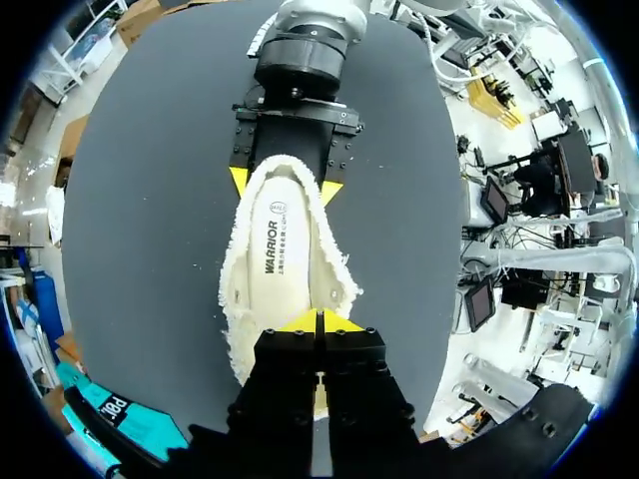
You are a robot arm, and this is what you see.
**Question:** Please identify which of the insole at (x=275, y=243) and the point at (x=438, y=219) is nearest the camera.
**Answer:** Of the insole at (x=275, y=243) and the point at (x=438, y=219), the camera is closer to the insole at (x=275, y=243).

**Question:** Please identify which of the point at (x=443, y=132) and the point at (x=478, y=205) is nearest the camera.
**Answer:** Of the point at (x=443, y=132) and the point at (x=478, y=205), the camera is closer to the point at (x=443, y=132).

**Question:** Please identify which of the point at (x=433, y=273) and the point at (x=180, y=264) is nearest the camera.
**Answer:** Of the point at (x=433, y=273) and the point at (x=180, y=264), the camera is closer to the point at (x=180, y=264).

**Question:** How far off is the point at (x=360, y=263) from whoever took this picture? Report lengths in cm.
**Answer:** Judging by eye, the point at (x=360, y=263) is 24.2 cm from the camera.

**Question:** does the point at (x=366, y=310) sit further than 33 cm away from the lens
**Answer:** No

